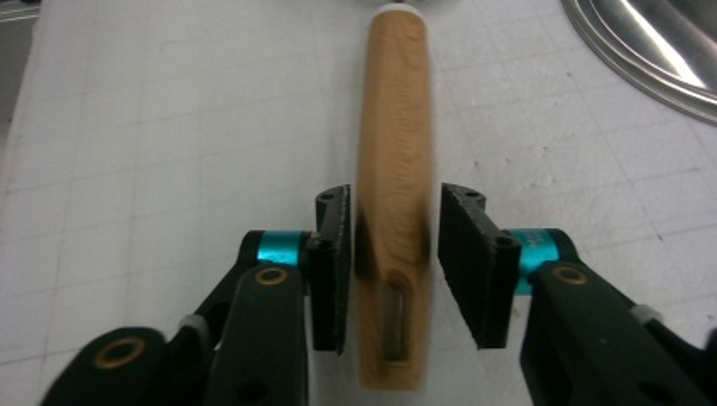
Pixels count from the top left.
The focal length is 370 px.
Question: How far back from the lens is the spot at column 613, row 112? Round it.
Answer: 13cm

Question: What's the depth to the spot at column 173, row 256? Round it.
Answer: 12cm

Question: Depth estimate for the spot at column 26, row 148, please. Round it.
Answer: 14cm

